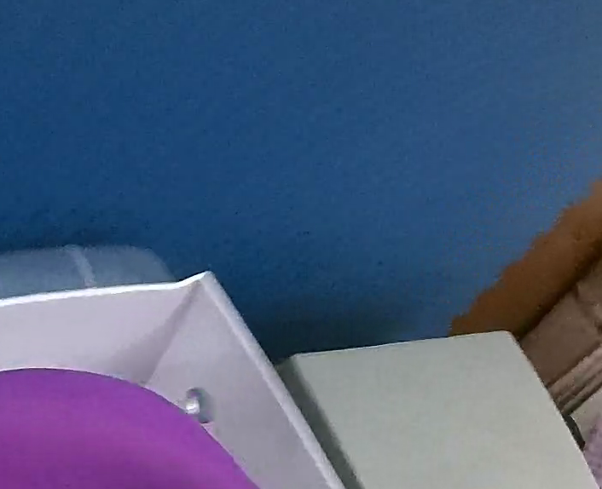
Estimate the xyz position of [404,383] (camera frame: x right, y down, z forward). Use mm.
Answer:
(109, 134, 515)

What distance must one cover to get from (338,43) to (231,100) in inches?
3.78

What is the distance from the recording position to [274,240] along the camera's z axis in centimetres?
53.1

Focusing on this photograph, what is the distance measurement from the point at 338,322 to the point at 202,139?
0.39 m

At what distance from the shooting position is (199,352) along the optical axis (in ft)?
0.76

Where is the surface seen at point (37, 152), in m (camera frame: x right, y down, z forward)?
(-0.171, -0.070, 0.321)

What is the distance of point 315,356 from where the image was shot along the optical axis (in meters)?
0.47

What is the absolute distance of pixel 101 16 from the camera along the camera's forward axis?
28.2cm

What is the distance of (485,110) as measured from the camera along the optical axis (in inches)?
20.77

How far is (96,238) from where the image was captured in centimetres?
40.5

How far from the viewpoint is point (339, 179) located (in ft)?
1.67

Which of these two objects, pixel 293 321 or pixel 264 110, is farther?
pixel 293 321

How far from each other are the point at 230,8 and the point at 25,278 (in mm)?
229

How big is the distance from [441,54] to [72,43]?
0.31 m

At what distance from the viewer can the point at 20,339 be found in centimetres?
16.9

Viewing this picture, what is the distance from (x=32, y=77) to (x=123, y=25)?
64mm

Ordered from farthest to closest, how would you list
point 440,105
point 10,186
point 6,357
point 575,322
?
point 575,322
point 440,105
point 10,186
point 6,357

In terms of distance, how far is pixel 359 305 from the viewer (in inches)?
27.83

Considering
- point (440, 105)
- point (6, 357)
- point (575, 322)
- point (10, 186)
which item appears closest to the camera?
point (6, 357)

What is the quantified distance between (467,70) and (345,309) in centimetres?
36.0

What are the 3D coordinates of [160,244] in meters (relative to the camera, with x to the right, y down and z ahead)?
(-0.122, -0.002, 0.451)

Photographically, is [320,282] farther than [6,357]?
Yes

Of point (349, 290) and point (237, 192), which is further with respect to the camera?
point (349, 290)
